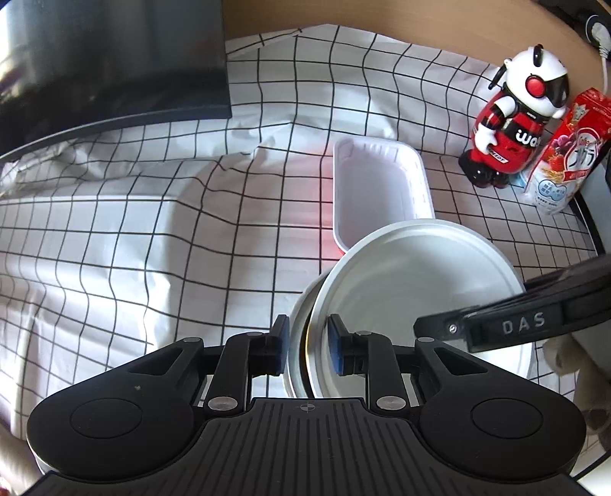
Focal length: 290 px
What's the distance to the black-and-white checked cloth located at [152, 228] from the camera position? 0.265 metres
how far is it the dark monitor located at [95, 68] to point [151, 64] 0.074 metres
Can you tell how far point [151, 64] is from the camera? 0.215 metres
